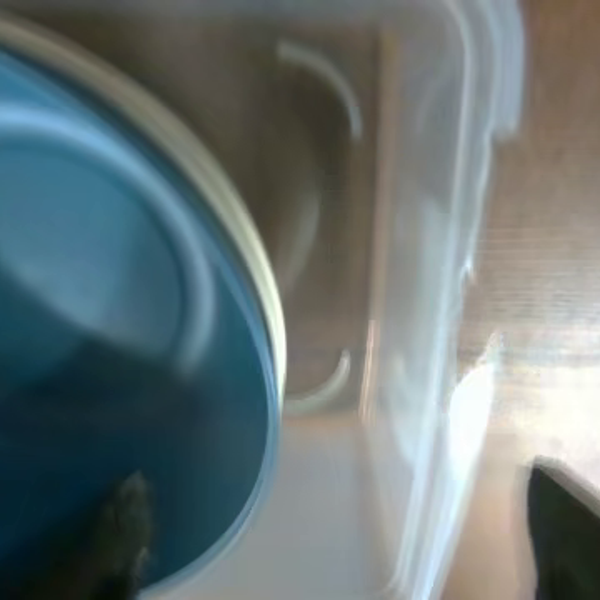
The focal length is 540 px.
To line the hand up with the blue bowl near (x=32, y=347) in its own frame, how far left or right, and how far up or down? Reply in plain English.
The in-plane displacement from the gripper axis to the blue bowl near (x=32, y=347) amounts to 10.6 centimetres left and 2.7 centimetres down.
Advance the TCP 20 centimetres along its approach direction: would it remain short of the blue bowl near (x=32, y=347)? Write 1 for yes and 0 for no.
0
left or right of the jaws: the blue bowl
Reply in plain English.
Relative to the end effector, the blue bowl falls on the left.
